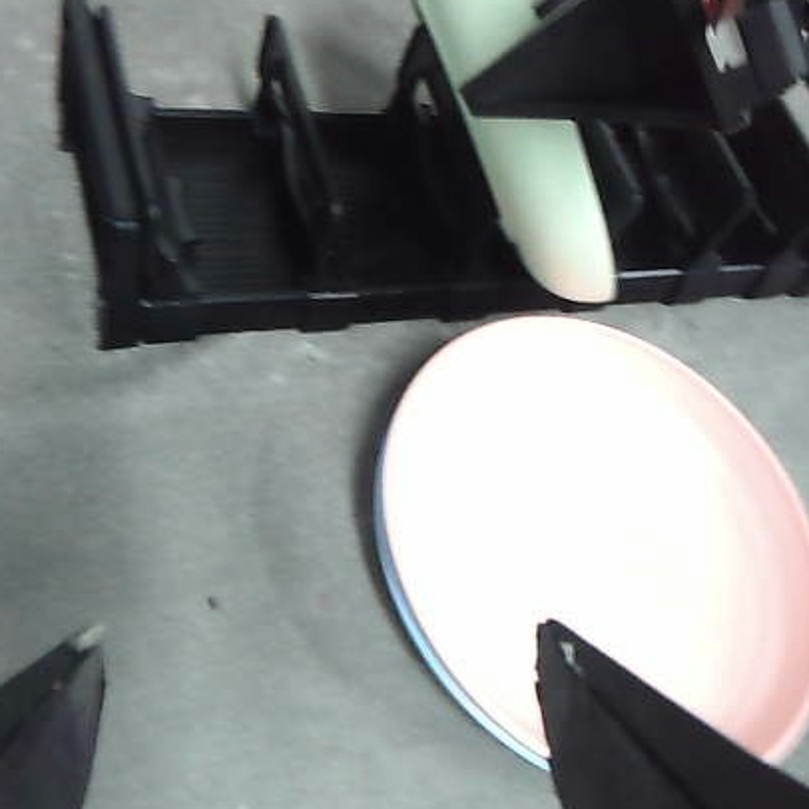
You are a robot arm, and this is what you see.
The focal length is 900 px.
- If each half of the frame held a separate inventory, which half's inventory, left or right, would contain the rack seen at (230, 236)?
- Left
- Measuring sideways from the rack seen at (230, 236), which edge of the frame, left or right, could a ruler reach in the shortest distance?
- Left
- Imagine wiping the image blank with a sideways stroke beginning at the right border. Does the green plate seen at (537, 178) vanish ahead of the centre point?
- Yes
